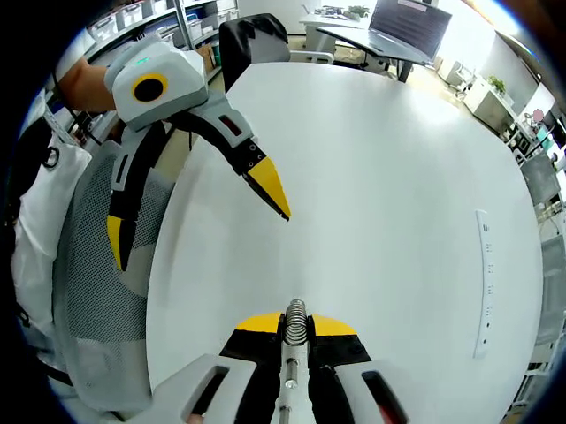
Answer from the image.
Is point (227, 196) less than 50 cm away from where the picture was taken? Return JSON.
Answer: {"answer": true}
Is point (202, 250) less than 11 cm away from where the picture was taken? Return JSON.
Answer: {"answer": false}
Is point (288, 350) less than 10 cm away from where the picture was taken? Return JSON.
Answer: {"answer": false}
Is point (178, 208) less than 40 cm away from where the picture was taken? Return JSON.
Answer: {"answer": true}
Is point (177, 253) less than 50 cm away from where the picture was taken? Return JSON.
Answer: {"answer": true}
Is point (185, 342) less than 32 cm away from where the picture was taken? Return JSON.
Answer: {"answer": true}
